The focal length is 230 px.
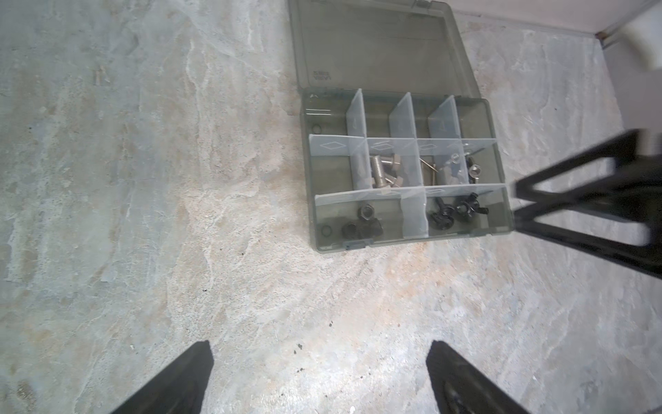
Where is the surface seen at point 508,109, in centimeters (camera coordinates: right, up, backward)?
(35.9, 19.7, -43.9)

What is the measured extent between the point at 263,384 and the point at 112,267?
0.22 meters

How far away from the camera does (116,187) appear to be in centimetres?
27.6

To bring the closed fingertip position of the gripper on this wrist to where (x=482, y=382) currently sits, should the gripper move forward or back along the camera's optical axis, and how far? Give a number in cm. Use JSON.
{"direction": "back", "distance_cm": 2.6}

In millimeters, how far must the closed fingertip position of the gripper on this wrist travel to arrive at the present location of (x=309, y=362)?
234

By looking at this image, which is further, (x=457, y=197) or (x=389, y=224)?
(x=457, y=197)

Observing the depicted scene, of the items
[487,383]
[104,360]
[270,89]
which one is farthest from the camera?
[270,89]

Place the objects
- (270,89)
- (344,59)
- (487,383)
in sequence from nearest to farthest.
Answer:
(487,383)
(270,89)
(344,59)

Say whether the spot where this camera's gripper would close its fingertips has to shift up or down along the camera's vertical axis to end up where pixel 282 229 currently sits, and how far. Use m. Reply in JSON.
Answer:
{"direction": "up", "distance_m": 0.039}

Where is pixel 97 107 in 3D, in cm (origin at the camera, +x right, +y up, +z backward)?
(-27.4, 13.1, -28.5)

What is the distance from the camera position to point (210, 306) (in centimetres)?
28.0

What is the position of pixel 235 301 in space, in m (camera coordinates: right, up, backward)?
(-0.104, -0.093, -0.286)

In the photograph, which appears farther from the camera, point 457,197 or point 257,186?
point 457,197

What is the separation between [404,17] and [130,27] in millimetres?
429

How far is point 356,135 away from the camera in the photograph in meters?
0.32

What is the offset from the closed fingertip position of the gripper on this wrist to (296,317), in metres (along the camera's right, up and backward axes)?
(-0.030, -0.066, -0.206)

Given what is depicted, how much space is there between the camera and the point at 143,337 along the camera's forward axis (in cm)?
26.0

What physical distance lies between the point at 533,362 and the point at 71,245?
0.66 meters

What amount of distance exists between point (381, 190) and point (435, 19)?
372 mm

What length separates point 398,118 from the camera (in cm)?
34.5

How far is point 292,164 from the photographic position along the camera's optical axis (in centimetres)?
32.9

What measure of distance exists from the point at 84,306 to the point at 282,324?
0.22 metres

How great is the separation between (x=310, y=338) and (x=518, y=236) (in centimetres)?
38.8

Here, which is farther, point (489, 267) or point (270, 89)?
point (489, 267)

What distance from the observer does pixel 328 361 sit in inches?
11.83

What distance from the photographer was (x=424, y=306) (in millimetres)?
342

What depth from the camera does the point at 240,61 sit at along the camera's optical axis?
33.5 centimetres
